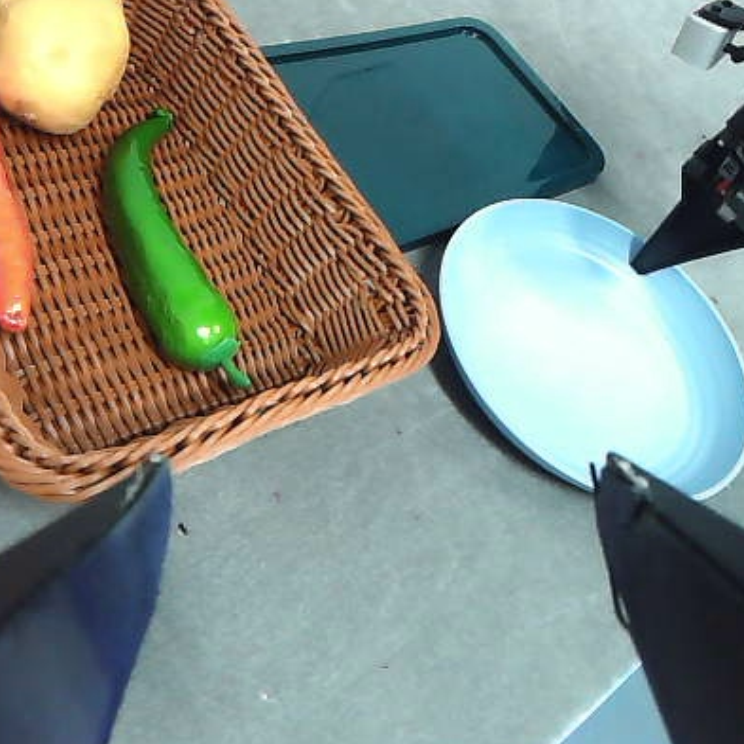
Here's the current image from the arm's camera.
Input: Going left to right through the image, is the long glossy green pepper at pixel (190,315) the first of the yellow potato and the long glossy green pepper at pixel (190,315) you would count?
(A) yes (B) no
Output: B
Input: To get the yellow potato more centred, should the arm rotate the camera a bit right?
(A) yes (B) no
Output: B
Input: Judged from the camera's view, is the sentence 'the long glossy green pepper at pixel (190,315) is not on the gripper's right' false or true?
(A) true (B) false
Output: A
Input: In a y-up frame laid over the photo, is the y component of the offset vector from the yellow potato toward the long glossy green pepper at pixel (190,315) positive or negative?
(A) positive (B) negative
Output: B
